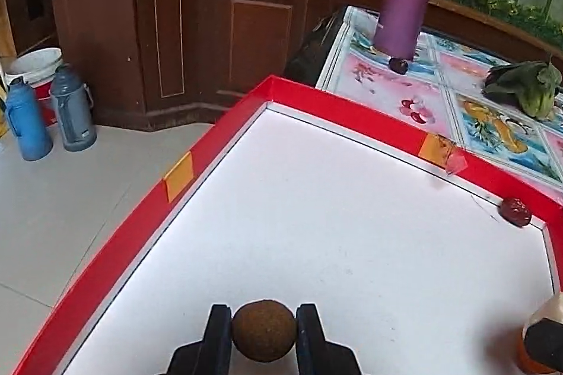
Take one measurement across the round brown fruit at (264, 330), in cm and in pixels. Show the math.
True span ≈ 2.0 cm
Endpoints: (264, 299), (264, 362)
Apparent span = 362 − 299 = 63 px
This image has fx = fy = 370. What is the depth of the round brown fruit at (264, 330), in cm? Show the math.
Distance from the camera = focal length × true span ÷ apparent span = 370 × 2.0 ÷ 63 = 11.7 cm
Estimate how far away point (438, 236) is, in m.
0.207
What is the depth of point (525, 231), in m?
0.227
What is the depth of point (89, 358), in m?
0.134
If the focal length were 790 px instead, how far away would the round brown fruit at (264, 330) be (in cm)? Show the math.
Distance from the camera = focal length × true span ÷ apparent span = 790 × 2.0 ÷ 63 = 25.1 cm
